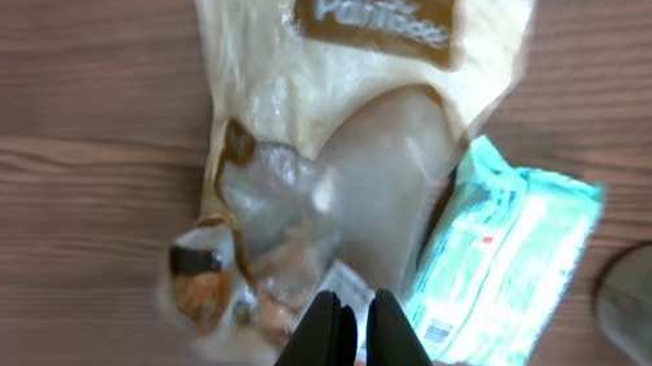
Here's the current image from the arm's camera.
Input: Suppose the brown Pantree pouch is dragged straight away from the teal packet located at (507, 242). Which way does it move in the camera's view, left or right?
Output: Left.
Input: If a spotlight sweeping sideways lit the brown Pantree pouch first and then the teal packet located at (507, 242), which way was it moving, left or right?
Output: Right.
